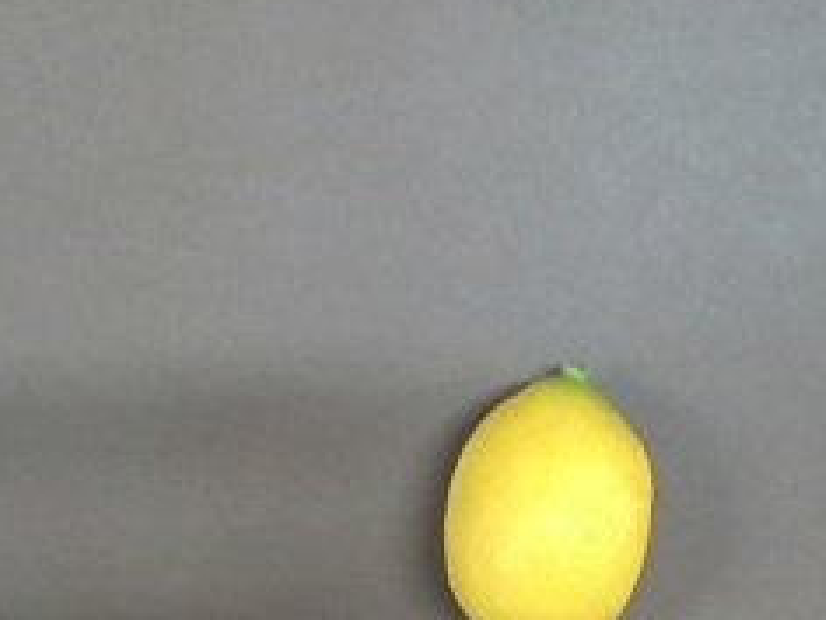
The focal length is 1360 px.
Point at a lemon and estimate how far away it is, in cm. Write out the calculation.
Pixel: (551, 502)
Edges: (446, 513), (649, 513)
Apparent span = 649 - 446 = 203 px
Real span ≈ 6.1 cm
Distance = focal length × real span / apparent span = 1360 × 6.1 / 203 = 40.9 cm
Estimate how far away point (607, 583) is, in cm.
40.5
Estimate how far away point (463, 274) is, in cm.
44.7
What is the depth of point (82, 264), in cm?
45.2
